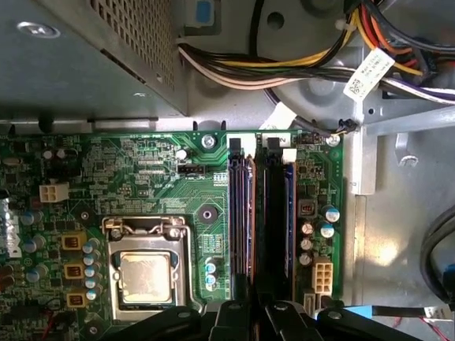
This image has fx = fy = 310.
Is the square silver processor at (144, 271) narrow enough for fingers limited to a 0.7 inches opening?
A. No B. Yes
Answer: A. No
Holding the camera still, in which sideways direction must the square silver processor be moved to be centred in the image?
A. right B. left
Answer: A. right
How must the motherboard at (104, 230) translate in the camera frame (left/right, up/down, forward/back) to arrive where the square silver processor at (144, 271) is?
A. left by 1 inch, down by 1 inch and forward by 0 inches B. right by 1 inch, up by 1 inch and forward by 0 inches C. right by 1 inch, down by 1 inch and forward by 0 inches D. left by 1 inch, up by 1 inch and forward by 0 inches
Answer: C. right by 1 inch, down by 1 inch and forward by 0 inches
